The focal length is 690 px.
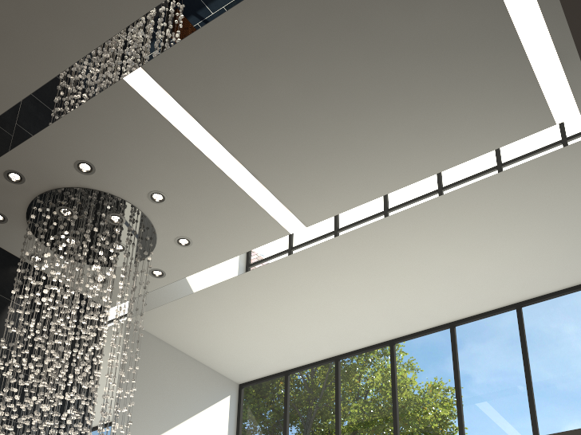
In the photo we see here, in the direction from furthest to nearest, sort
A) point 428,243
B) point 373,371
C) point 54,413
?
point 373,371, point 428,243, point 54,413

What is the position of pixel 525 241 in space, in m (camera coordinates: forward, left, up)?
(7.44, -2.51, -0.25)

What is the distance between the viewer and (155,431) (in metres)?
8.52

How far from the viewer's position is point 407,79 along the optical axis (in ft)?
19.3

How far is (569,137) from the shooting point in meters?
6.30

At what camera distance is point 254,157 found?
260 inches

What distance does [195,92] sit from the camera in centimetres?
606

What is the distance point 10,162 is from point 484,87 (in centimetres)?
424

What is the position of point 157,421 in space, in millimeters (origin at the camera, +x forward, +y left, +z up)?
(8626, 1734, -2591)

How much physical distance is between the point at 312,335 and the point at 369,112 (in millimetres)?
3806

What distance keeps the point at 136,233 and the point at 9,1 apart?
2451 millimetres

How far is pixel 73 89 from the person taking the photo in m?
6.09

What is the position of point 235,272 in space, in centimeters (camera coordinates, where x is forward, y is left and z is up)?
(802, 64, -62)

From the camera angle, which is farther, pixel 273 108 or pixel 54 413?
pixel 273 108

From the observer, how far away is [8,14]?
18.3 ft

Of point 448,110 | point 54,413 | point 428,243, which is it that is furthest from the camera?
point 428,243

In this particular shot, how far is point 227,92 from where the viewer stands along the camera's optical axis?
6.05 metres

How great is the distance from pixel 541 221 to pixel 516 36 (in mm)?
2270

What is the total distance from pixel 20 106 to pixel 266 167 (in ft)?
6.97

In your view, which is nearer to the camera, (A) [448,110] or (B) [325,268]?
(A) [448,110]

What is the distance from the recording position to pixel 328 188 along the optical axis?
22.6 ft

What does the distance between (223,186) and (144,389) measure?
325 cm

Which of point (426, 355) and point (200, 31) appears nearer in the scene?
point (200, 31)
